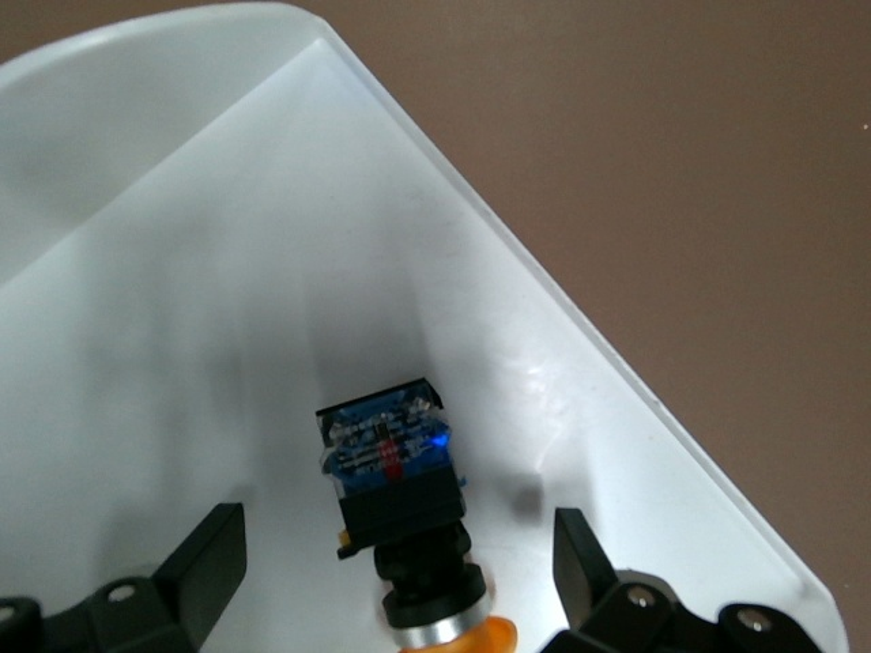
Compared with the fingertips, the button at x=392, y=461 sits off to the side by 0.002 metres left.
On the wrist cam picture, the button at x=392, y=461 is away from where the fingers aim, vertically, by 0.024 metres up.
